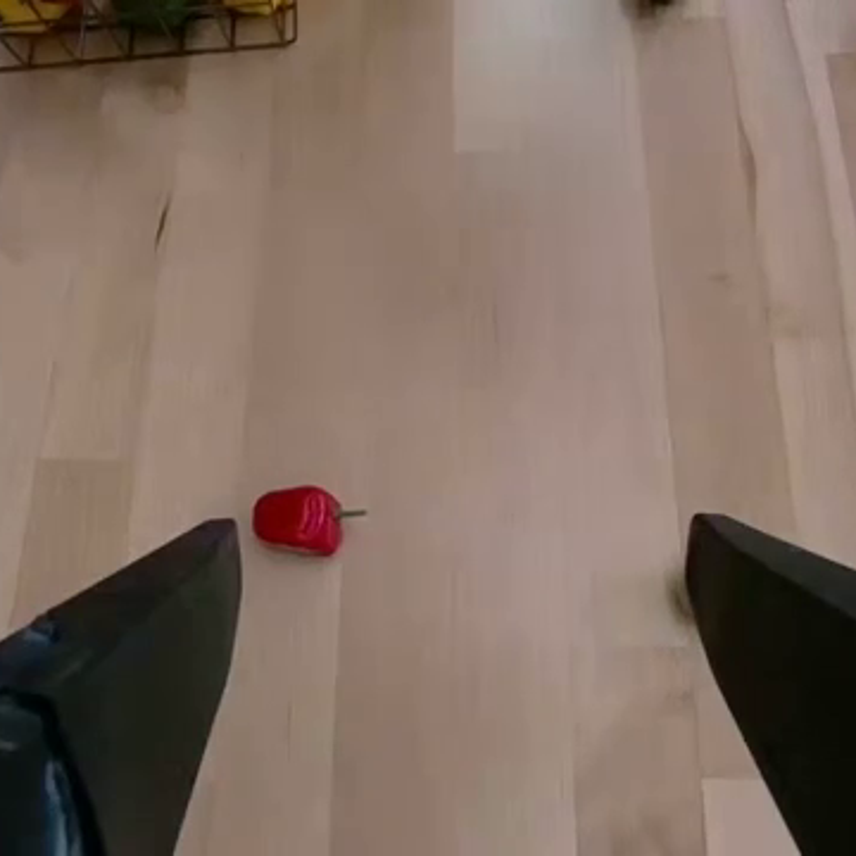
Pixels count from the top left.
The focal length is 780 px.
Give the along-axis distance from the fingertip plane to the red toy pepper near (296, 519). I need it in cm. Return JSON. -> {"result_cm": 18.5}
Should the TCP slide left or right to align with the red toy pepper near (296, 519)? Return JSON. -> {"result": "left"}
